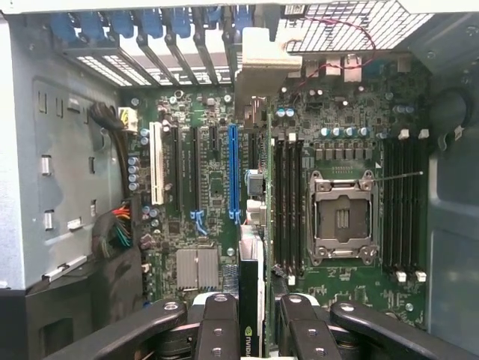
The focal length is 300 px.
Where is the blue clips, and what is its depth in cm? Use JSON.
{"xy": [153, 22], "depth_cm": 19.3}
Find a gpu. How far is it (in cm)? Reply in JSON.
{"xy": [250, 331], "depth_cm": 11.5}
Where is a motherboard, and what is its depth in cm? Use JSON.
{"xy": [212, 188], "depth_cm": 31.9}
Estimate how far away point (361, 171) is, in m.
0.313
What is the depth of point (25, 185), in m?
0.183
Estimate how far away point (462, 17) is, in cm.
19.5
